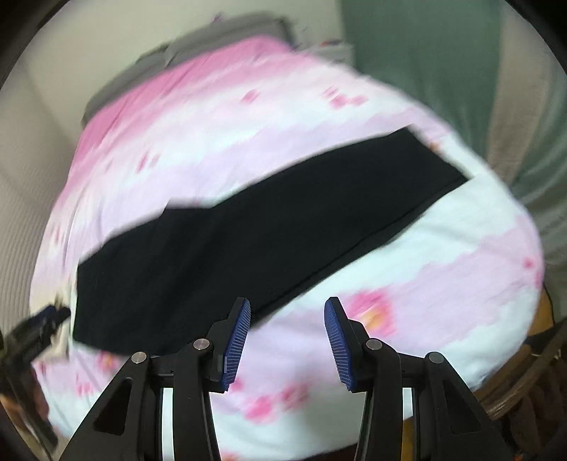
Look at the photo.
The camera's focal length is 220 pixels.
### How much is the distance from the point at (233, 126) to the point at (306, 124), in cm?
20 centimeters

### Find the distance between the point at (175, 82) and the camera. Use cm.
89 centimeters

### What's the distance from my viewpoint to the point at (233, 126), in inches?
20 inches

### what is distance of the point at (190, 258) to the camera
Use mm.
348 millimeters

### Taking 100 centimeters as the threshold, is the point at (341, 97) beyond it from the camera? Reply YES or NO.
NO

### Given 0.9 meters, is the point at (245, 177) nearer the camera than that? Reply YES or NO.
YES

